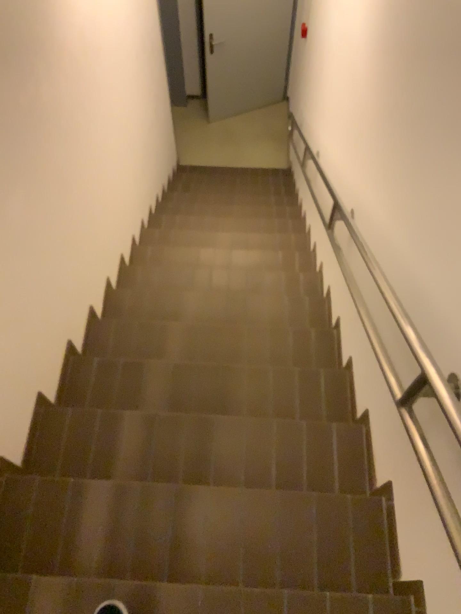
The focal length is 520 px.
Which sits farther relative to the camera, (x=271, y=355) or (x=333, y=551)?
(x=271, y=355)

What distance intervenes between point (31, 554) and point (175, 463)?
0.51 m

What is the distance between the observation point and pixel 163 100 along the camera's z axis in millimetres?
4590

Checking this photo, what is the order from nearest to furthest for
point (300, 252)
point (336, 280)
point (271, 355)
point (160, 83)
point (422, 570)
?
point (422, 570) → point (271, 355) → point (336, 280) → point (300, 252) → point (160, 83)

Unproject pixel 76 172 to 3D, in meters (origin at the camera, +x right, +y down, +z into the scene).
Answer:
(-0.65, -0.55, 2.20)

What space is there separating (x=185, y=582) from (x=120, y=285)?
71.9 inches

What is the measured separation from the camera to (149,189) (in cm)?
399

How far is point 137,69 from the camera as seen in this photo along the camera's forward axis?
341 cm

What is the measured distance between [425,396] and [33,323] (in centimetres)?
127

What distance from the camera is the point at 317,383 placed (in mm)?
2168

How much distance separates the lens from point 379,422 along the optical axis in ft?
5.40

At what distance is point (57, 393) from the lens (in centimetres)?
202

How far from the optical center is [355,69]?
2.23 meters

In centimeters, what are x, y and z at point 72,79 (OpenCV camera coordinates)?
(-65, -91, 212)

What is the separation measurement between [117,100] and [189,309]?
126cm

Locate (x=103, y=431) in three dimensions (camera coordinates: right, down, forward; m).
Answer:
(-0.46, 0.48, 1.89)

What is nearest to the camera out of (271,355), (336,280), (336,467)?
(336,467)

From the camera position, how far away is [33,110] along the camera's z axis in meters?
1.73

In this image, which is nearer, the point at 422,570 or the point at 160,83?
the point at 422,570

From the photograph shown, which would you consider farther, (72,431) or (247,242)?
(247,242)

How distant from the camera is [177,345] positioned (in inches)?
95.3

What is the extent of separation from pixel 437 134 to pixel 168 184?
374 centimetres

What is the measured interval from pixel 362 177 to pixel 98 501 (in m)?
1.52
